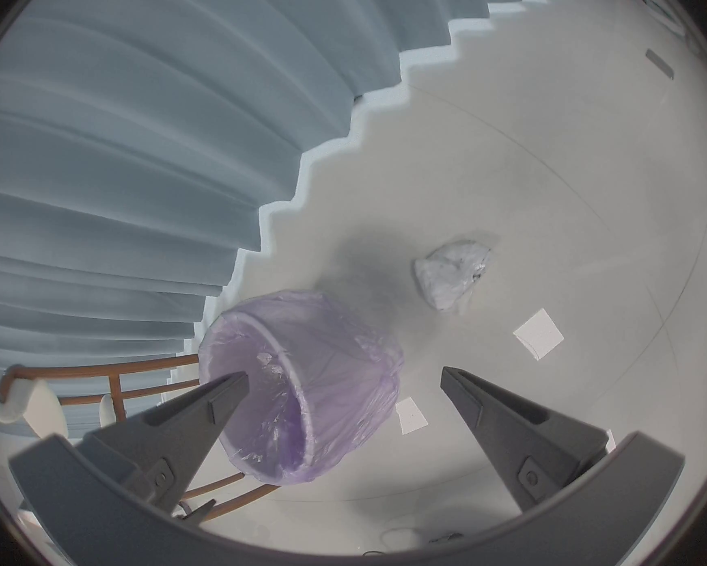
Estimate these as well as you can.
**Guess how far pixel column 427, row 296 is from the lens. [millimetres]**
304

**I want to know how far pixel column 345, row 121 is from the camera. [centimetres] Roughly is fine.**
39

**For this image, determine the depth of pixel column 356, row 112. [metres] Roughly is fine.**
0.45

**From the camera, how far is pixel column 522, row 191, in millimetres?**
278

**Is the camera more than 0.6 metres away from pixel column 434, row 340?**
Nope.

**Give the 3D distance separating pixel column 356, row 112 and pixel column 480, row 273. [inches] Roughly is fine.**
19

